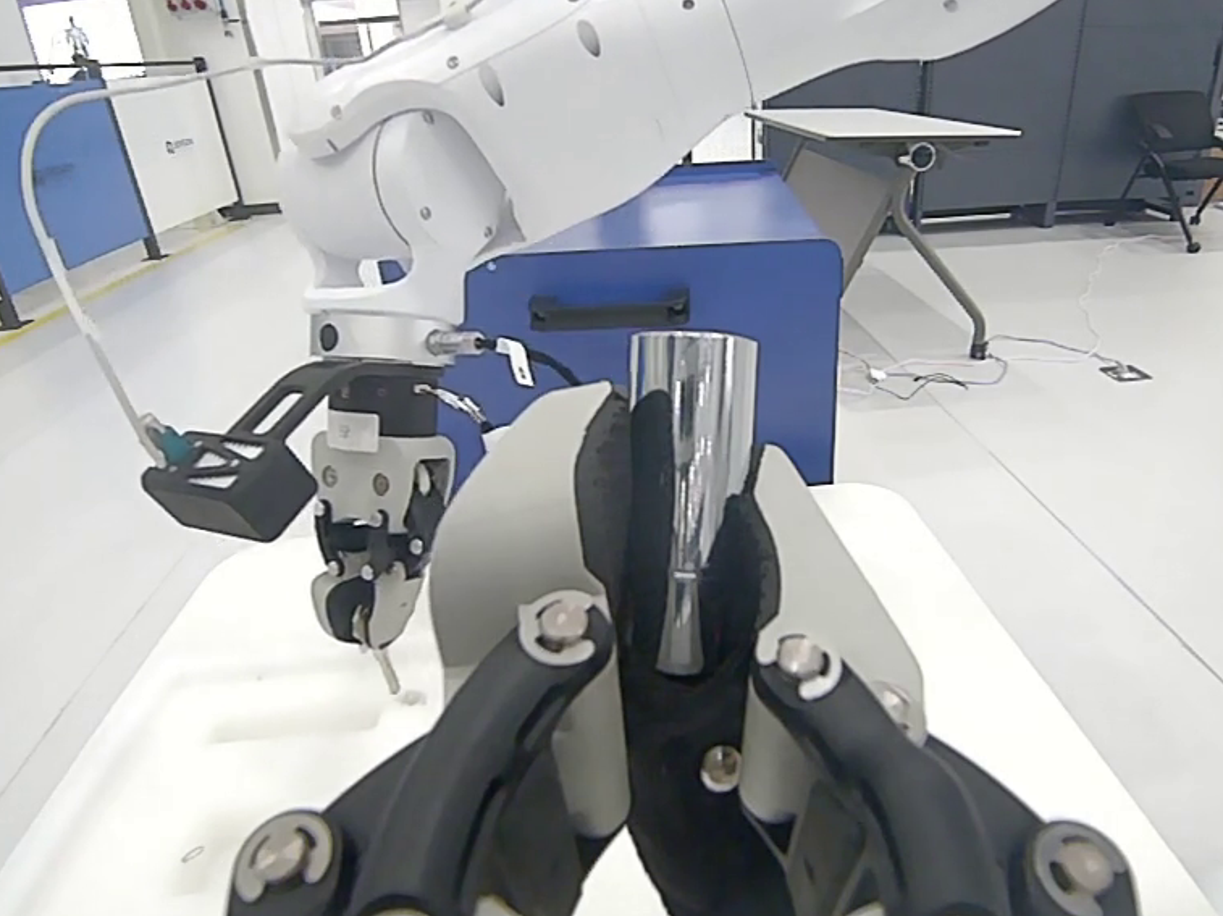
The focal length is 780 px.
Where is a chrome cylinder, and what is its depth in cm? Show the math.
Position in the image: (689, 380)
Endpoints: (693, 331), (693, 672)
Apparent size = 672 - 331 = 341 px
True size ≈ 4.9 cm
Distance from the camera = focal length × true size / apparent size = 780 × 4.9 / 341 = 11.2 cm
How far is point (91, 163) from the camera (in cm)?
425.5
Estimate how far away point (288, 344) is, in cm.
313.8
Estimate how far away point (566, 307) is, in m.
0.675
